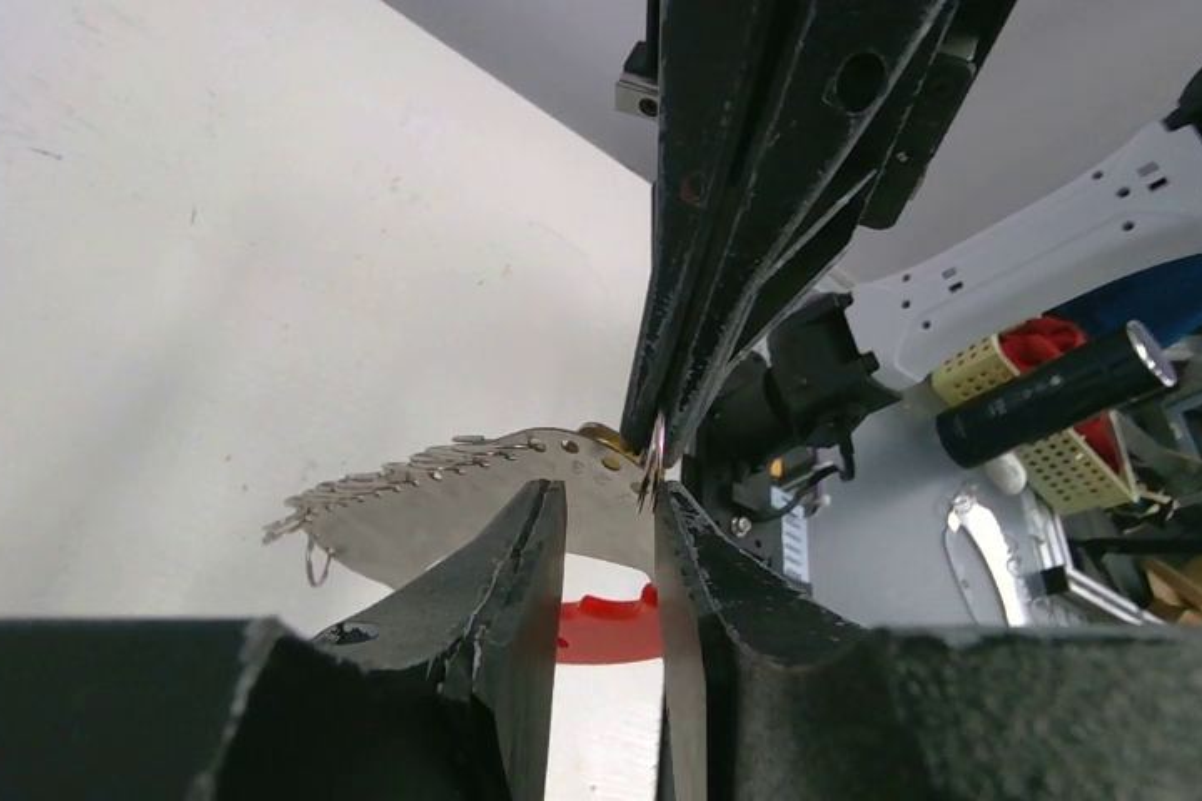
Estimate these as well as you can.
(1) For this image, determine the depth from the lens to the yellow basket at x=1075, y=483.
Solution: 86.5 centimetres
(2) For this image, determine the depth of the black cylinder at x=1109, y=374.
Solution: 67.4 centimetres
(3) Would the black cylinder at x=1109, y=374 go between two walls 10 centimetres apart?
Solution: yes
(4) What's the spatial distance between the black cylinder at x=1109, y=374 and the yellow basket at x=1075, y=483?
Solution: 24.3 centimetres
